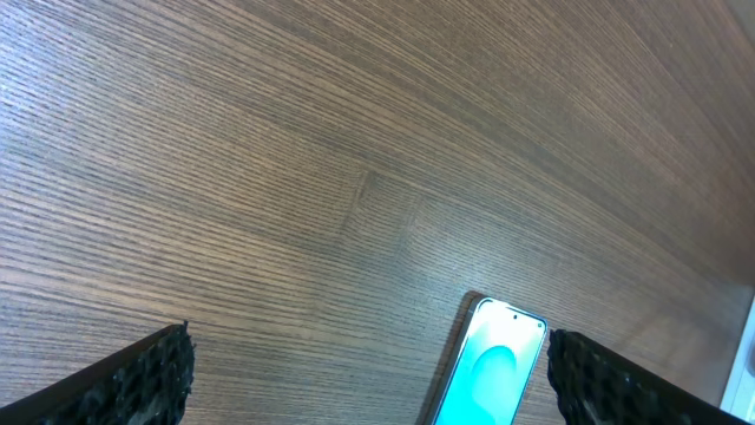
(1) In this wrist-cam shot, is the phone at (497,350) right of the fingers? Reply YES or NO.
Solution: YES
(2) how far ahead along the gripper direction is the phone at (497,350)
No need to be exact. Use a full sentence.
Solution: Projected onto the approach axis, the distance from the fingertips to the phone at (497,350) comes to 115 millimetres.
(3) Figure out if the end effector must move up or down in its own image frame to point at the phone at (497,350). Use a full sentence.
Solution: In this camera frame, the fingers aim at the phone at (497,350) once they move down.
